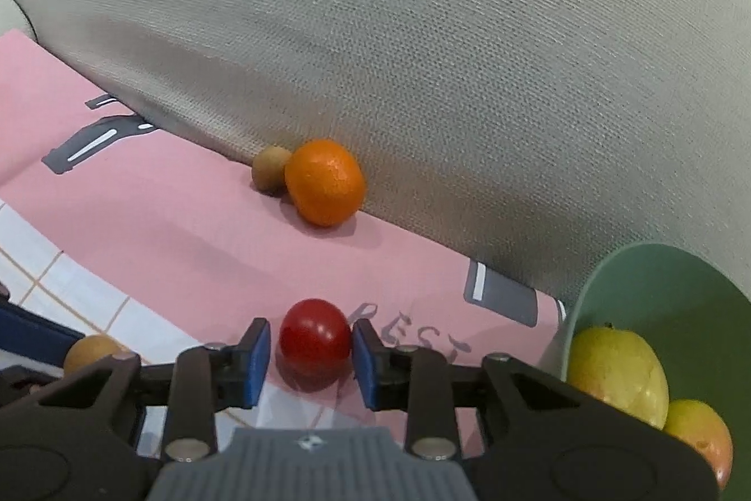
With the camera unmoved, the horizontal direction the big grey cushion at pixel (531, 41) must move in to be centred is left.
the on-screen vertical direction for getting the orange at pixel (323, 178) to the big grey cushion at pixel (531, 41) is up
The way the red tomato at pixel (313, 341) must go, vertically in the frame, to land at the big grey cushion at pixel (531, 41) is up.
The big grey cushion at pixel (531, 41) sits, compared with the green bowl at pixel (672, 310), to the left in the photo.
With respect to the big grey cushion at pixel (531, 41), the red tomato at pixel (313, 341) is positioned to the left in the frame.
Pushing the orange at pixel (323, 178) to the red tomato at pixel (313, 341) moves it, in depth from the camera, closer
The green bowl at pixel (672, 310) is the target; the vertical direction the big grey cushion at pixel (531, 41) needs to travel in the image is down.
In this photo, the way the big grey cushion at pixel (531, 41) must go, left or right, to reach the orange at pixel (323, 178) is left.
